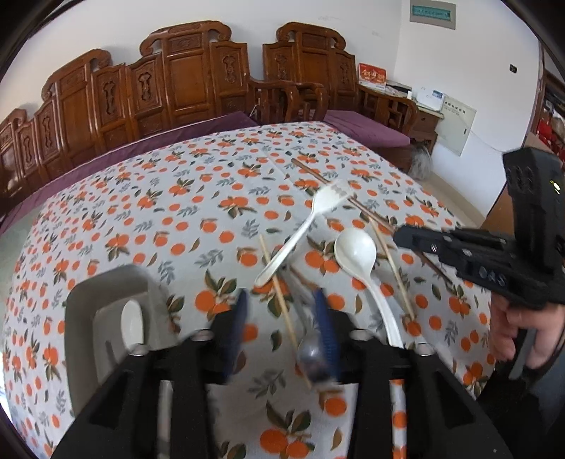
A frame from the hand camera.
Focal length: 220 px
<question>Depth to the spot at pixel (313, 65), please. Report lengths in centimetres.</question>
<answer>Approximately 107.0cm.</answer>
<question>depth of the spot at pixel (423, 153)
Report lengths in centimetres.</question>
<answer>Approximately 137.3cm.</answer>
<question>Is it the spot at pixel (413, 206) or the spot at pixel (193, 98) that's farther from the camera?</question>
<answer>The spot at pixel (193, 98).</answer>
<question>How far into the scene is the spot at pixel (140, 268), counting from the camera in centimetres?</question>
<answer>Approximately 18.8cm.</answer>
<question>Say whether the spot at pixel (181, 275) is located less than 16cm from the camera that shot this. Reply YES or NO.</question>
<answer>NO.</answer>
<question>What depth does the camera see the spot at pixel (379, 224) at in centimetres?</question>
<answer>Approximately 32.6cm.</answer>
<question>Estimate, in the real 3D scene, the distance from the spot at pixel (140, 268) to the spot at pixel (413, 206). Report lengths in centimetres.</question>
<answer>Approximately 45.4cm.</answer>
